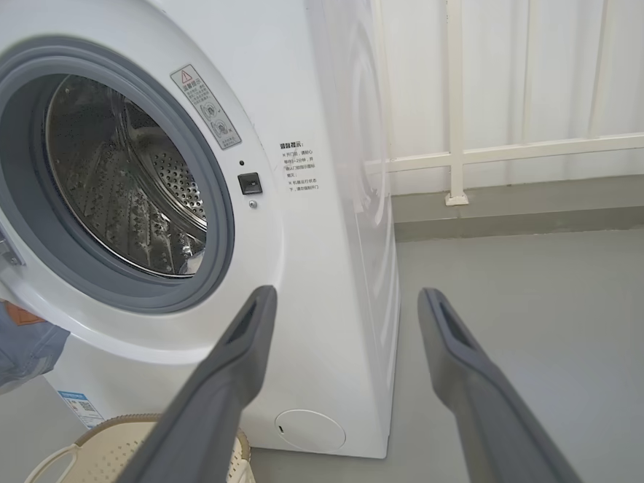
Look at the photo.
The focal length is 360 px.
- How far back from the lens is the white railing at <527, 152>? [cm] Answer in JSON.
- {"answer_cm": 102.2}
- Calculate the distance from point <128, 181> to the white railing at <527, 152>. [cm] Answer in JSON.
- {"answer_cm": 103.7}
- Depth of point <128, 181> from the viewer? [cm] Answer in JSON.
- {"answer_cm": 64.5}
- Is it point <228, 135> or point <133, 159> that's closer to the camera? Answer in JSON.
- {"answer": "point <228, 135>"}
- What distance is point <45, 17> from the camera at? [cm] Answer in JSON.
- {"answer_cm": 32.7}
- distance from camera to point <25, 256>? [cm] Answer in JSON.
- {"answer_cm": 50.5}
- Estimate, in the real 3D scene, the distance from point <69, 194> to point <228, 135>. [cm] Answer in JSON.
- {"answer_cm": 34.8}
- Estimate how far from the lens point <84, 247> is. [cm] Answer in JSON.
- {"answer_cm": 53.8}
